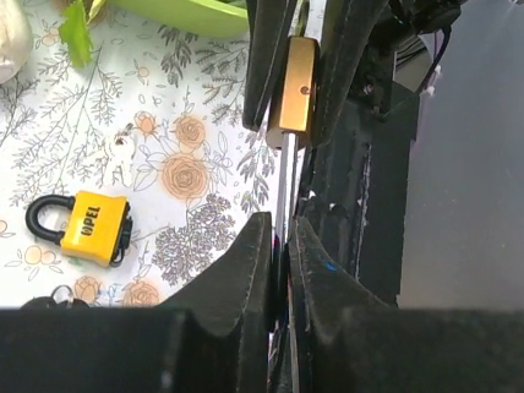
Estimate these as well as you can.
**open gripper how much for the small brass padlock in centimeters? A rough figure will do.**
It measures about 4 centimetres.

**How long is it, the small brass padlock in centimeters? A rough figure will do.**
Maybe 7 centimetres.

